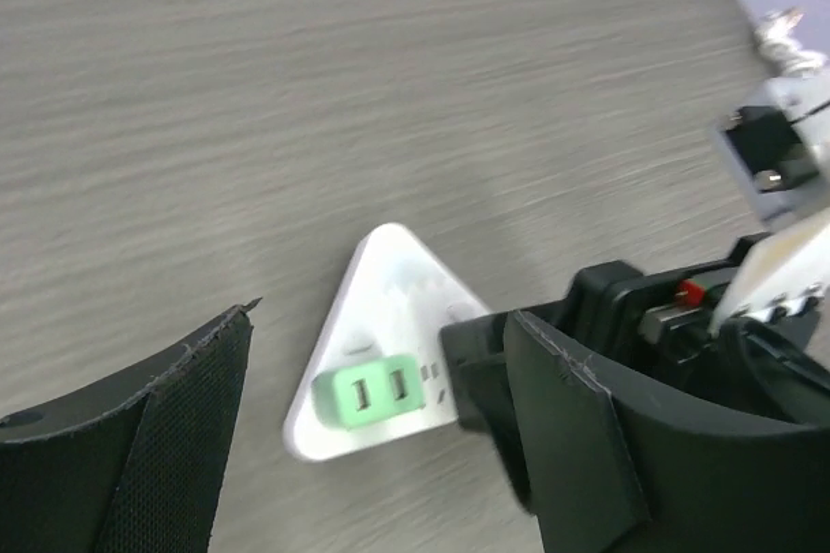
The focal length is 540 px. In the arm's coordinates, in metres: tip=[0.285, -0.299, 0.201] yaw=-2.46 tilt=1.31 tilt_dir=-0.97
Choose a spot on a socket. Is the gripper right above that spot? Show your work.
Socket: at (385, 277)
Spot straight below the gripper: (317, 400)
Offset right in the image ~ 0.035 m
Offset up in the image ~ 0.068 m
Image right, in the arm's axes = (cos(yaw), sin(yaw)) = (cos(-2.46), sin(-2.46)) = (-0.777, -0.630)
Image up, in the arm's axes = (-sin(yaw), cos(yaw)) = (0.630, -0.777)
Move = offset right * image right + offset up * image up = 0.035 * (-0.777, -0.630) + 0.068 * (0.630, -0.777) = (0.016, -0.075) m
Target = tip + move = (0.285, -0.299) + (0.016, -0.075) = (0.301, -0.374) m
Distance to move = sqrt(0.016**2 + (-0.075)**2) = 0.077 m
Lined up (within 0.02 m)? 0.077 >= 0.02, so no
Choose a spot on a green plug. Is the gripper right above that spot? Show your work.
Green plug: at (369, 395)
Spot straight below the gripper: (317, 400)
Offset right in the image ~ 0.022 m
Offset up in the image ~ 0.000 m
Image right, in the arm's axes = (cos(yaw), sin(yaw)) = (cos(-2.46), sin(-2.46)) = (-0.777, -0.630)
Image up, in the arm's axes = (-sin(yaw), cos(yaw)) = (0.630, -0.777)
Move = offset right * image right + offset up * image up = 0.022 * (-0.777, -0.630) + 0.000 * (0.630, -0.777) = (-0.017, -0.014) m
Target = tip + move = (0.285, -0.299) + (-0.017, -0.014) = (0.268, -0.313) m
Distance to move = sqrt((-0.017)**2 + (-0.014)**2) = 0.022 m
Lined up (within 0.02 m)? 0.022 >= 0.02, so no
